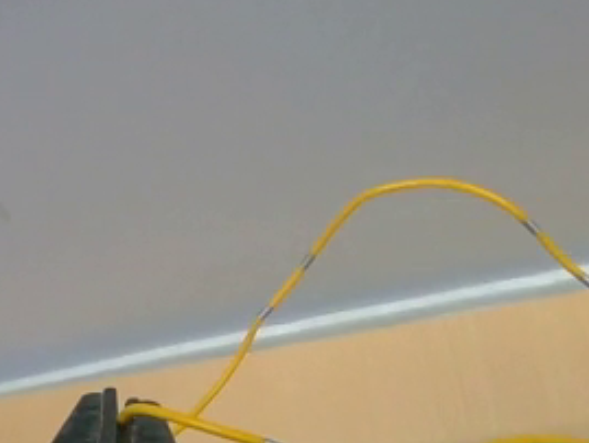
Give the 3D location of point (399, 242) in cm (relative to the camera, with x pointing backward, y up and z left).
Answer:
(-42.6, -1.1, -4.9)

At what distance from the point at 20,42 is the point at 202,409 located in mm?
203

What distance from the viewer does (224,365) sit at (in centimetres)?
45.8

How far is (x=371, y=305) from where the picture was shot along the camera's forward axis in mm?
462

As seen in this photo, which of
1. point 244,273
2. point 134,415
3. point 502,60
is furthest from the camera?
point 244,273

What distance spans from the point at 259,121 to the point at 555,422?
193mm

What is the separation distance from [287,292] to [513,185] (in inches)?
4.64

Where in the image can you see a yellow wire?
(421, 183)

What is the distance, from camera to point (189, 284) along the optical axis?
1.431ft

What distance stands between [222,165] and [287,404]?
0.444 ft

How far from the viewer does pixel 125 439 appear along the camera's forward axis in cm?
11.4

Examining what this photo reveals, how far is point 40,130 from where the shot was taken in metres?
0.345

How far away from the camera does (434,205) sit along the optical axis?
41.0 cm

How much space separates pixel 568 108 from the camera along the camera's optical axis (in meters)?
0.372

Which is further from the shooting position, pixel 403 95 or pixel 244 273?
pixel 244 273

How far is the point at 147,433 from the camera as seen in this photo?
0.118 meters

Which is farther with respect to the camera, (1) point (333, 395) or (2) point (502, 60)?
(1) point (333, 395)

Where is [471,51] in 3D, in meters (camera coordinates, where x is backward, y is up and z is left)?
(-0.342, 0.062, -0.065)
